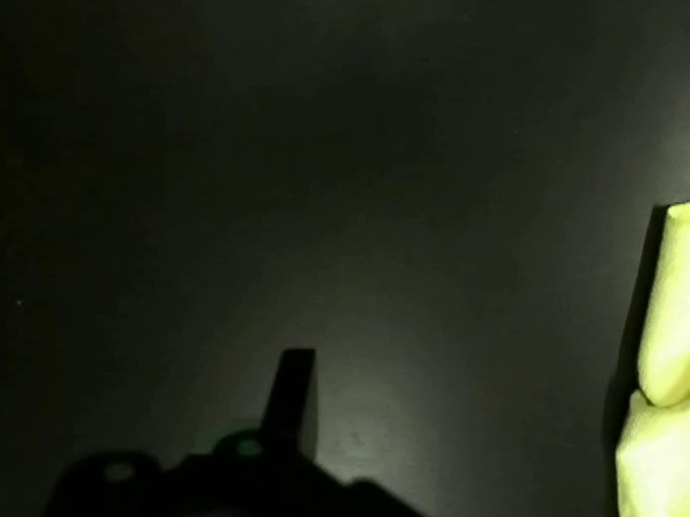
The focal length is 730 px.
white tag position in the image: Not in view.
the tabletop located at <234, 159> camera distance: 0.480 meters.
